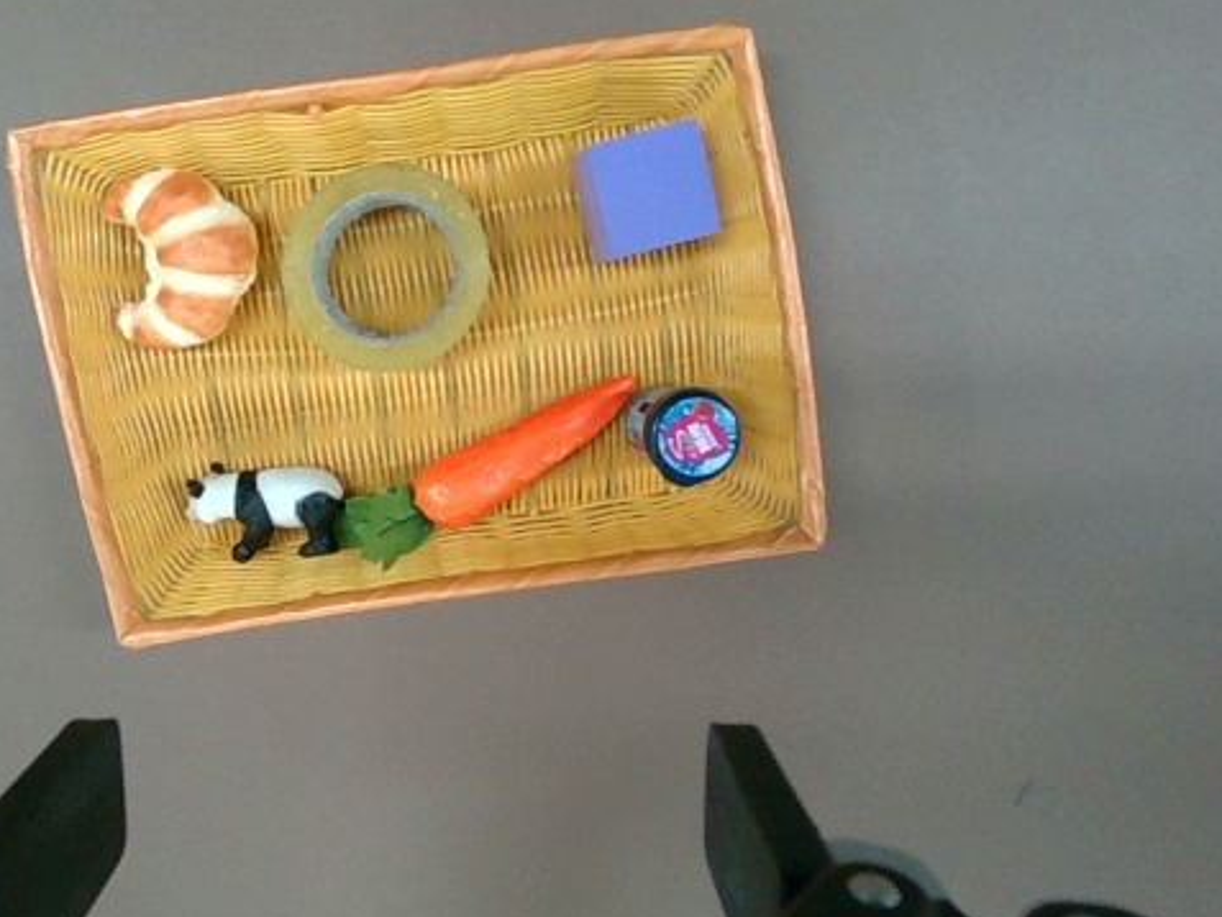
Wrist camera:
between the basket at 705,313 and the tape, the smaller one irl is the tape.
To be in the horizontal centre of the wrist-camera image, the croissant would need to be nudged to the right.
Left/right direction to push the basket at 705,313 to the tape: left.
